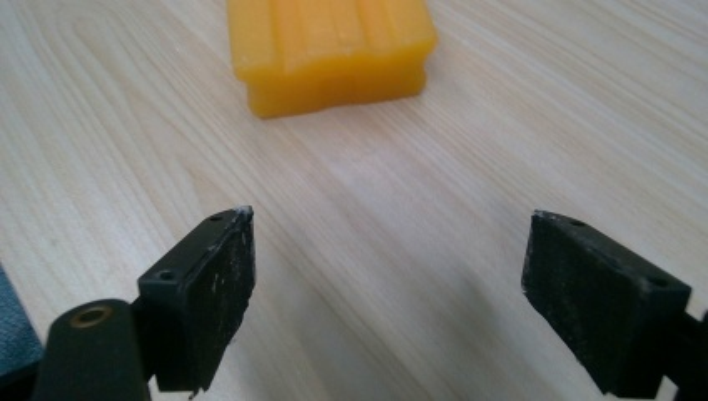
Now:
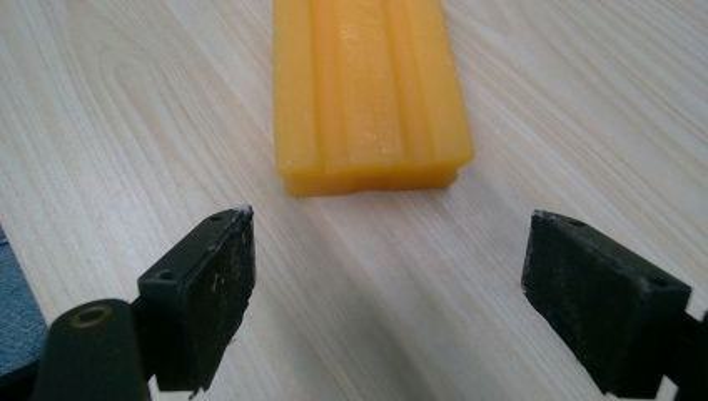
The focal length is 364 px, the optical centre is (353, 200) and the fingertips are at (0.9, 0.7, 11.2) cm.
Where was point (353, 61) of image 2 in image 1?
out of view
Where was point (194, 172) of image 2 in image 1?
[157, 108]
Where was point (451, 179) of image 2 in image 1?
[421, 82]
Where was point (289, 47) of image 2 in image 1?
out of view
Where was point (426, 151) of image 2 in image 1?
[385, 33]
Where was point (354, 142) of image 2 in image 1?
[311, 31]
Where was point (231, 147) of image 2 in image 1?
[194, 81]
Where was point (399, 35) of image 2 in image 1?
out of view
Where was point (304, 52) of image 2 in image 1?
out of view
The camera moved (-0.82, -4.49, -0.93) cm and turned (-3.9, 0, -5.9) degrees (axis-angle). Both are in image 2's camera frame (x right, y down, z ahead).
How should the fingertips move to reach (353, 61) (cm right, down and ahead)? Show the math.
Same point in image 1: out of view, so can't triangulate
Estimated depth ≈ 14.1 cm
Right of the camera = (x − centre x) × depth ÷ focal length = (353 − 353) × 14.1 ÷ 364 = 0.0 cm
Down from the camera = (y − centre y) × depth ÷ focal length = (61 − 200) × 14.1 ÷ 364 = -5.4 cm
Offset = (right, down, depth) − fingertips = (0.0, -5.4, 14.1) − (0.9, 0.7, 11.2) = (-0.9, -6.1, 2.9) cm
Is that point where the fingertips would close? no
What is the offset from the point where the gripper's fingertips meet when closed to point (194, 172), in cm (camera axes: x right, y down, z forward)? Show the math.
Same point in image 1: (157, 108)
Lens distortion: small
With the camera's turn undone = (157, 108) rotated by (3.9, 0, 5.9) degrees = (165, 61)
Parallax in y = 61 − 172 = -111 px
Pixels from centre = 61 − 200 = -139 px
Depth = (focal length × move down − pixels from centre × move ahead) ÷ parallax = (364 × (-4.49) − (-139) × (-0.93)) ÷ (-111) = (-1634.36 − 129.27) ÷ (-111) = -1763.63 ÷ (-111) = 15.9 cm
Right of the camera = (x − centre x) × depth ÷ focal length = (194 − 353) × 15.9 ÷ 364 = -6.9 cm
Down from the camera = (y − centre y) × depth ÷ focal length = (172 − 200) × 15.9 ÷ 364 = -1.2 cm
Offset = (right, down, depth) − fingertips = (-6.9, -1.2, 15.9) − (0.9, 0.7, 11.2) = (-7.8, -1.9, 4.7) cm
Is that point where the fingertips would close? no
